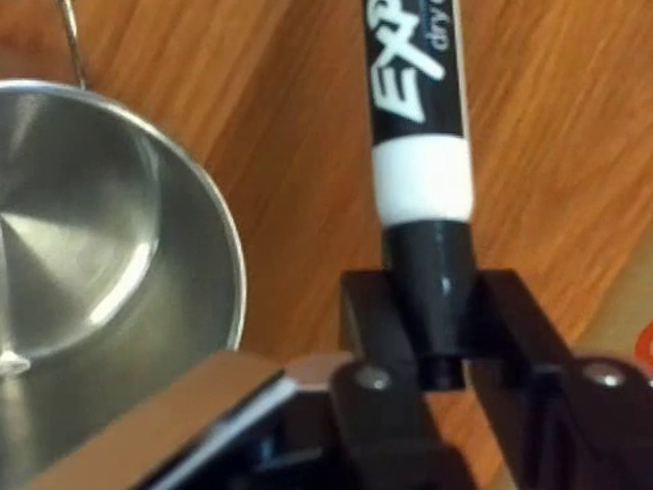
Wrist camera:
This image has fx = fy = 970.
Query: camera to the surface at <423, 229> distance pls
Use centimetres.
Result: 16.0 cm
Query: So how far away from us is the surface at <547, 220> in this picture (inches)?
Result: 12.6 in
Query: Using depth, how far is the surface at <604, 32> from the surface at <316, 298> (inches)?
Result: 4.8 in
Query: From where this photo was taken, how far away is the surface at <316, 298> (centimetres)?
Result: 29.9 cm
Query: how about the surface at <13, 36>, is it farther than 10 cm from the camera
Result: yes
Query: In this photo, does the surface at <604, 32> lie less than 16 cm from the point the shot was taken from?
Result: no
